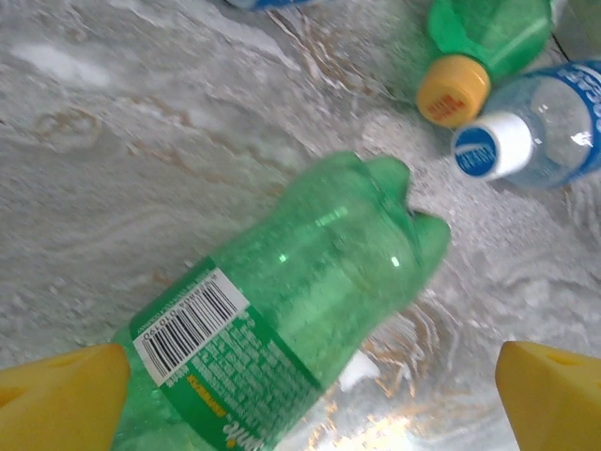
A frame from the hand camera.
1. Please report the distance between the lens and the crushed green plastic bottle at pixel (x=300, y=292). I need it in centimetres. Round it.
11 centimetres
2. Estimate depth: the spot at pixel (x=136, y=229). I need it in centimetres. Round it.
15 centimetres
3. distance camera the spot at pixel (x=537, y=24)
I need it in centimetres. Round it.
18 centimetres
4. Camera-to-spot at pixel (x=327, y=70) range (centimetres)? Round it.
19 centimetres
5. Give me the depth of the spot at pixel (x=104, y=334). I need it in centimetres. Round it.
14 centimetres
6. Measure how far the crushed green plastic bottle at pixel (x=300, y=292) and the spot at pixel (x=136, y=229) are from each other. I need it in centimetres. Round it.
8 centimetres
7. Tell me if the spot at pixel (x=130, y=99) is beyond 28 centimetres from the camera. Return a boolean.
false
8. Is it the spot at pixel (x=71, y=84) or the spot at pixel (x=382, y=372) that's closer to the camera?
the spot at pixel (x=71, y=84)
